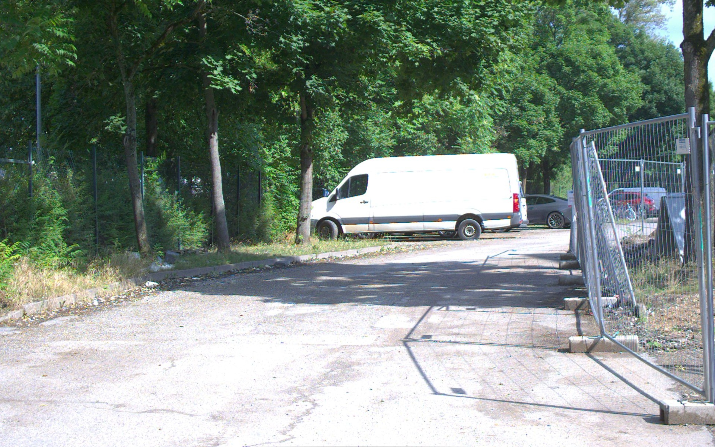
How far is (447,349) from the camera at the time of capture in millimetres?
12202

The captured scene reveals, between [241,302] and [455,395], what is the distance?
750 centimetres

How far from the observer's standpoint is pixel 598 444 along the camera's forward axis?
7710mm

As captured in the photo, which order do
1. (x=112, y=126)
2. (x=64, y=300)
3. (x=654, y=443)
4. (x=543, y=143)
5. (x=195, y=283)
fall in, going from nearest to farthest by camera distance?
(x=654, y=443) < (x=64, y=300) < (x=195, y=283) < (x=112, y=126) < (x=543, y=143)

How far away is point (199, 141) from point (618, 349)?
86.9 ft

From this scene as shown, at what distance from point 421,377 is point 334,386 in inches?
33.4

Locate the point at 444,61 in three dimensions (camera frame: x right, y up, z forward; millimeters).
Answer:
(2090, 3645, 29765)

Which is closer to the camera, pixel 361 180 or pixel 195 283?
pixel 195 283

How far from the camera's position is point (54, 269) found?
54.8 ft

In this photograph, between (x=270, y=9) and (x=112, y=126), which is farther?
(x=112, y=126)

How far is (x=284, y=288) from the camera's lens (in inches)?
744

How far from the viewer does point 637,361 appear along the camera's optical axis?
11.2 m

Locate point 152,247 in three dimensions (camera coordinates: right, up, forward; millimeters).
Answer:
(-3819, -538, 24104)

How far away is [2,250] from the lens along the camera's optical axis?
51.9ft

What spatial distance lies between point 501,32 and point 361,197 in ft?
39.7

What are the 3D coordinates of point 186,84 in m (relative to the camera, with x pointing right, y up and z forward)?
(-3.54, 2.81, 26.85)

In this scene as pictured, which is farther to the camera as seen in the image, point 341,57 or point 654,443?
point 341,57

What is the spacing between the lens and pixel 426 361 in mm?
11500

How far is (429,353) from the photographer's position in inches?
473

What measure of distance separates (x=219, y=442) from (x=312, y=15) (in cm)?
1824

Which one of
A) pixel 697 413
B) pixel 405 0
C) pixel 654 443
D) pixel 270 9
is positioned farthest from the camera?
pixel 405 0

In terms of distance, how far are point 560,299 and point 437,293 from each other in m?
1.91

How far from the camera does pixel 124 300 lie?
1720 centimetres
